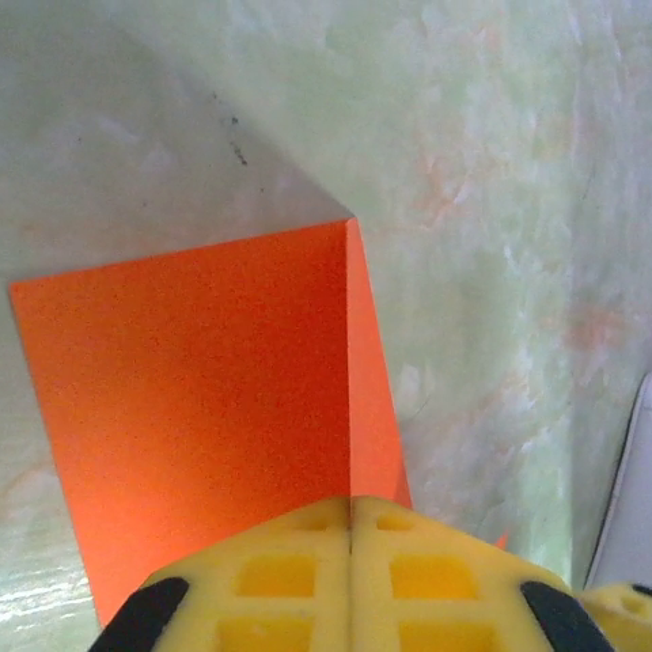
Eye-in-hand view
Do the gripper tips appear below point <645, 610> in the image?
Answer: no
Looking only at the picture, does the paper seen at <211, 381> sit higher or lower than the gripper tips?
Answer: higher
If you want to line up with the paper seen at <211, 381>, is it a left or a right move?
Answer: left
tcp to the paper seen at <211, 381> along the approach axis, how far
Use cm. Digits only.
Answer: 4
